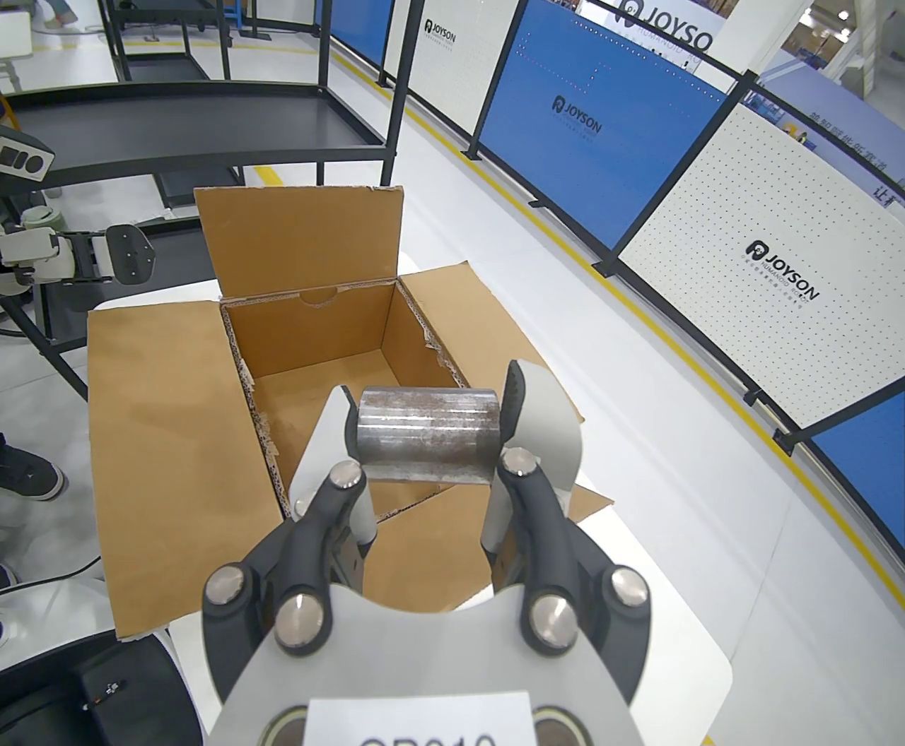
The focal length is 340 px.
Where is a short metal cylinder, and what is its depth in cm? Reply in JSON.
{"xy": [413, 434], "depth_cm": 11.0}
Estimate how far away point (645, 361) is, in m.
1.863
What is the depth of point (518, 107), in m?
2.361
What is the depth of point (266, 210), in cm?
35.3
